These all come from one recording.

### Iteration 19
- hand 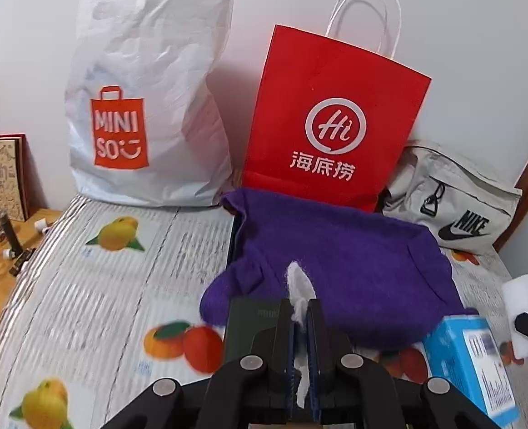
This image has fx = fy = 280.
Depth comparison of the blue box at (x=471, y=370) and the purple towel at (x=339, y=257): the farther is the purple towel.
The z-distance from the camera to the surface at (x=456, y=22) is 0.333 m.
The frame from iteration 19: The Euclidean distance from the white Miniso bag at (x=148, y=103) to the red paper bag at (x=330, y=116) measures 0.232 m.

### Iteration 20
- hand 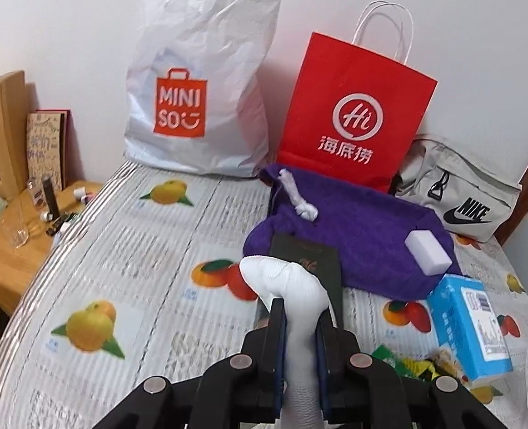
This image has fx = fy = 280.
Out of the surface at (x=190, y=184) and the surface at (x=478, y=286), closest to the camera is the surface at (x=478, y=286).
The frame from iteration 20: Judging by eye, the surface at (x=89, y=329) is 0.228 m from the camera.

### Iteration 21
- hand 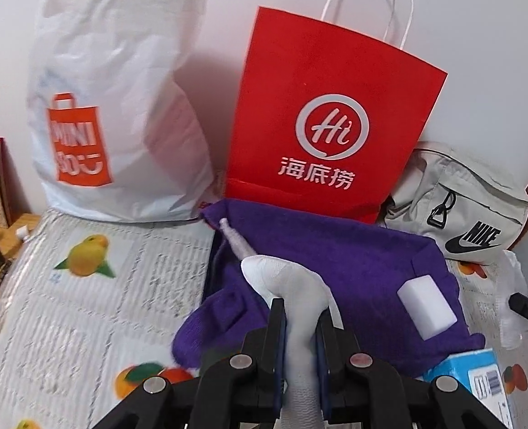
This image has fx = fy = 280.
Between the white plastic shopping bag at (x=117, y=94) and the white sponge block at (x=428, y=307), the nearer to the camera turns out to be the white plastic shopping bag.
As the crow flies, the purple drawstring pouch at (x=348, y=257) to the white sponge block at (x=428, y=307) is 0.130 m.
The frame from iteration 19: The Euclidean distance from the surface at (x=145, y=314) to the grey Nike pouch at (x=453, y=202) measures 0.500 m.

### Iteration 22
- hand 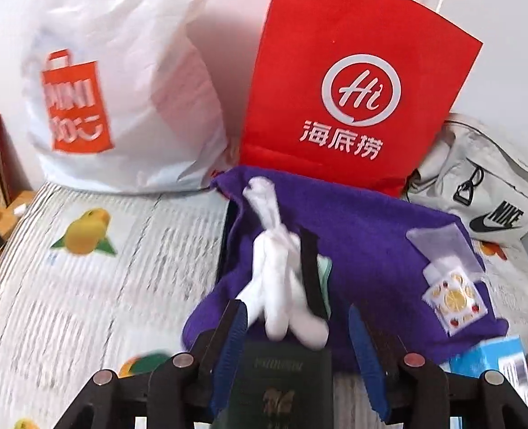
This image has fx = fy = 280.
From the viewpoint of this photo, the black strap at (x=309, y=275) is 0.233 m away.
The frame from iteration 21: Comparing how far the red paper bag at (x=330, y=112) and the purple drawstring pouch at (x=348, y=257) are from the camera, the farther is the purple drawstring pouch.
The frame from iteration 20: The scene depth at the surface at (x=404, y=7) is 0.388 m.
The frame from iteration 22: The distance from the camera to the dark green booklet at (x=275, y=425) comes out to 0.129 m.
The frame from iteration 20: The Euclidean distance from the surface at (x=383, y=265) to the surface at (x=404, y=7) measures 0.503 m.
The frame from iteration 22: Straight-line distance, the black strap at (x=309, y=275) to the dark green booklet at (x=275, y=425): 0.130 m.
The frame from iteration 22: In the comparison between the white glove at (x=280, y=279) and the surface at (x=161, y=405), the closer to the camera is the surface at (x=161, y=405).
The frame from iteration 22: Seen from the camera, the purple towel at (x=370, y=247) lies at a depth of 0.318 m.
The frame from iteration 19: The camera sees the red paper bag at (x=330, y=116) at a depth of 0.356 m.
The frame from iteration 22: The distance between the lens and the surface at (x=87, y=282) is 0.226 m.
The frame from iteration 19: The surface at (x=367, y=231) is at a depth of 0.434 m.
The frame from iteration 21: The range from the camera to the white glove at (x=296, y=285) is 0.119 m.
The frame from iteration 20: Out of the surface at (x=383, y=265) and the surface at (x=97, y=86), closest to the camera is the surface at (x=383, y=265).
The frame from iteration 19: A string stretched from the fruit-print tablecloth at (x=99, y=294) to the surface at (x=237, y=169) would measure 0.283 m.
